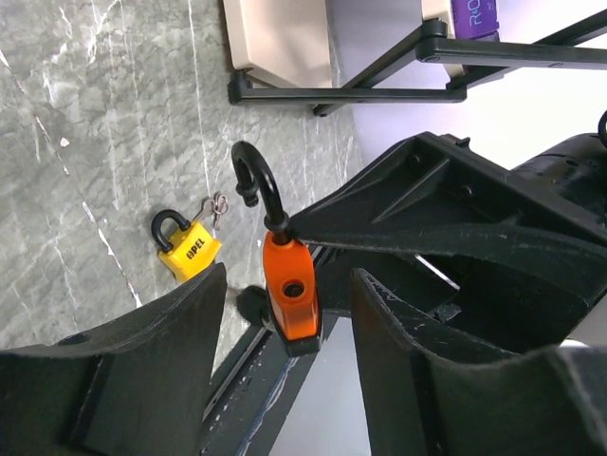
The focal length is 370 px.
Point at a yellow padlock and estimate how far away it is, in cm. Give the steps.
Position in the image: (191, 251)
Edges: (162, 260), (199, 223)
Apparent span = sqrt((199 - 162)^2 + (260 - 223)^2) = 52 px
Physical span ≈ 4.5 cm
Depth = focal length * physical span / apparent span = 370 * 4.5 / 52 = 32.0 cm
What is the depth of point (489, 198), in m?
0.157
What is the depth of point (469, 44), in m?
0.317
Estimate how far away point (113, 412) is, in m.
0.063
